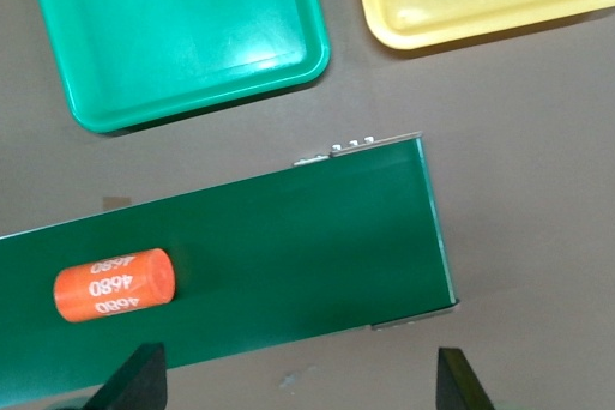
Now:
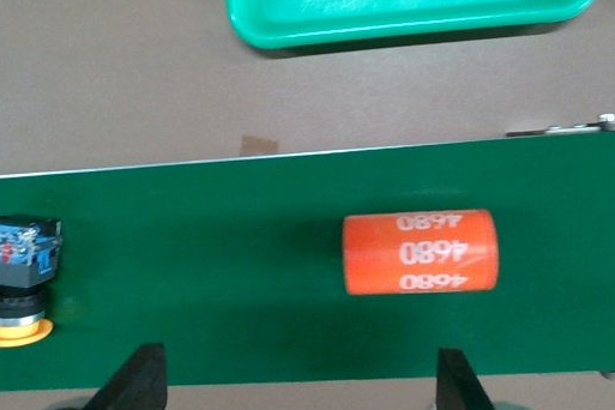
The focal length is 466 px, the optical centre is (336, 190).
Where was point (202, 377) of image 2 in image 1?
[85, 381]
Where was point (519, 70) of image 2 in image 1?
[295, 117]
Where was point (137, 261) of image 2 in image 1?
[23, 304]
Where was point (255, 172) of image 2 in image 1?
[98, 225]
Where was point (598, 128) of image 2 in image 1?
[328, 156]
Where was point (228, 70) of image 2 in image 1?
[83, 150]
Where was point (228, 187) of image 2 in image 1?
[80, 239]
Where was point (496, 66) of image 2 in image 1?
[278, 117]
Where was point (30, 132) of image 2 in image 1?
out of view
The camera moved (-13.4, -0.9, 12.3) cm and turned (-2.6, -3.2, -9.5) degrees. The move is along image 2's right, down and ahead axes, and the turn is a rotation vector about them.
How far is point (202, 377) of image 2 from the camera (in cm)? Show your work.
In image 1: (85, 381)
Lens distortion: small
With the camera's turn undone = (85, 381) rotated by (2.6, 3.2, 9.5) degrees = (96, 312)
Shift in x = 96 - 202 = -106 px
Pixels from centre = 96 - 336 = -240 px
Depth = (focal length × move right - pixels from centre × move ahead) / shift = (466 × (-13.4) - (-240) × 12.3) / (-106) = (-6244.4 - (-2952)) / (-106) = -3292.4 / (-106) = 31.1 cm
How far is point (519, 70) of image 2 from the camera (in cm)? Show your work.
In image 1: (295, 117)
Lens distortion: small
With the camera's turn undone = (295, 117) rotated by (2.6, 3.2, 9.5) degrees = (335, 92)
Shift in x = 335 - 519 = -184 px
Pixels from centre = 335 - 336 = -1 px
Depth = (focal length × move right - pixels from centre × move ahead) / shift = (466 × (-13.4) - (-1) × 12.3) / (-184) = (-6244.4 - (-12.3)) / (-184) = -6232.1 / (-184) = 33.9 cm
